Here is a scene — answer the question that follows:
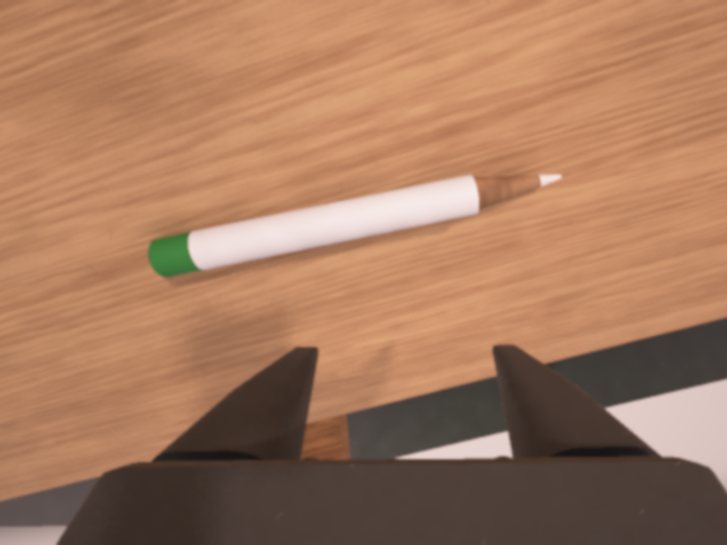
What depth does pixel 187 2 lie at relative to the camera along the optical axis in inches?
3.55

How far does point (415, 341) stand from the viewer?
25.0cm

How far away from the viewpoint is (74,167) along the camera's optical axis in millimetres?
122

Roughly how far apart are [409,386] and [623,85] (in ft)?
0.844

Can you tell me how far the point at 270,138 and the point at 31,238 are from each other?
8.7cm

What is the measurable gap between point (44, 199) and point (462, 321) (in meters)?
0.192

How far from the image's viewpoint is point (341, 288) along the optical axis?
0.190m

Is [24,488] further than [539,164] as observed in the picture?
Yes

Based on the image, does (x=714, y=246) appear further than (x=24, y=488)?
No

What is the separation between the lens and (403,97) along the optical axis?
4.43 inches

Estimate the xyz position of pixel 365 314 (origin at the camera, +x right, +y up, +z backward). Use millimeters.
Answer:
(2, -22, -213)

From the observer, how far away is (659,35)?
4.06 inches

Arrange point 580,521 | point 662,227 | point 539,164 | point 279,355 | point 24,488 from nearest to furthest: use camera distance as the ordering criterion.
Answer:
point 580,521
point 539,164
point 662,227
point 279,355
point 24,488

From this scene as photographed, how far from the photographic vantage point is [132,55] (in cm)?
9.8

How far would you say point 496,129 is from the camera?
0.124 metres

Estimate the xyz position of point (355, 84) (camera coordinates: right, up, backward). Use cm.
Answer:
(-0.2, 4.9, -10.8)

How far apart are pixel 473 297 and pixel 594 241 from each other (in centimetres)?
6.5
